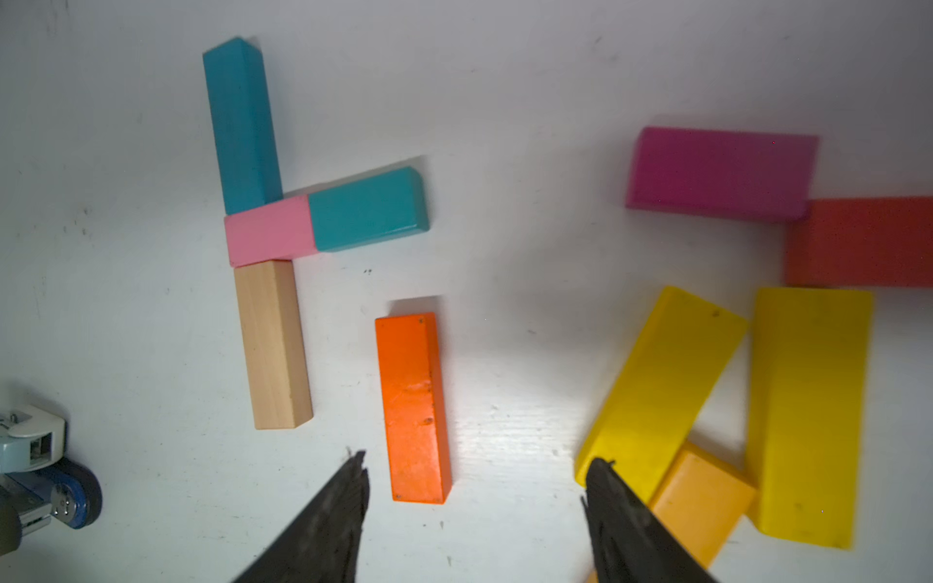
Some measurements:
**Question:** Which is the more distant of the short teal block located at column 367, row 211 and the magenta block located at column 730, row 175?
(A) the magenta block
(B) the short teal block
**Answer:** (B)

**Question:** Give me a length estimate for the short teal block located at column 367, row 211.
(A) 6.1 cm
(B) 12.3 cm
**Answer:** (A)

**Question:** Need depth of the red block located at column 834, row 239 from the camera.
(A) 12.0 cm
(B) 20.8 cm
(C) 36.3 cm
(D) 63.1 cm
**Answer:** (A)

